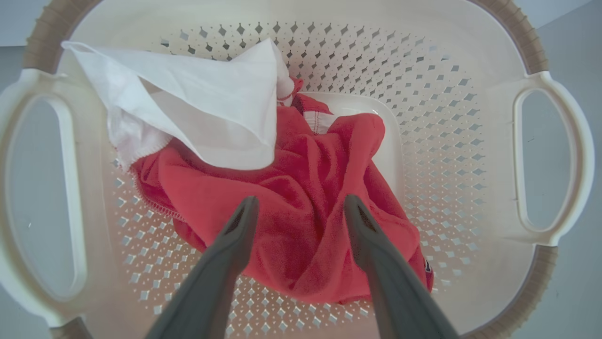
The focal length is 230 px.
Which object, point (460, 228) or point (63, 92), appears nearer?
point (63, 92)

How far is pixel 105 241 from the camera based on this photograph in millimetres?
155

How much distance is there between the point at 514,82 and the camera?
131 millimetres

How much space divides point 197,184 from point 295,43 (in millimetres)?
126

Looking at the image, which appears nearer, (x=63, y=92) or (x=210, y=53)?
(x=63, y=92)

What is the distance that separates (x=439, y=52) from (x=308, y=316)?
0.213m

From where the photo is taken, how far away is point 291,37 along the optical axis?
0.549ft

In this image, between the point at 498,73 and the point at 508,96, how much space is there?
1.6 cm

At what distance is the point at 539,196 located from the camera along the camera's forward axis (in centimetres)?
32.6

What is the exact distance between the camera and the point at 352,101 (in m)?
0.251

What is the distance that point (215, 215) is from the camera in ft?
0.417

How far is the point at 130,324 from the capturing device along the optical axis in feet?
0.468

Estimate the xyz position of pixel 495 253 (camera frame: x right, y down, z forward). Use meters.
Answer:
(0.129, 0.059, 0.147)

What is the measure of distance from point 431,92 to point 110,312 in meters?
0.275

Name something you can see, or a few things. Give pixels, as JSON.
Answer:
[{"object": "red clothes", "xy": [305, 254]}, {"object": "basket", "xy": [550, 155]}]

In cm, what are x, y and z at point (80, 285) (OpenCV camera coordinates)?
(-13.4, 7.3, 13.0)

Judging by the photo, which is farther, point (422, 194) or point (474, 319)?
point (422, 194)

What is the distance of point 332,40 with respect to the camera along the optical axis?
0.172m
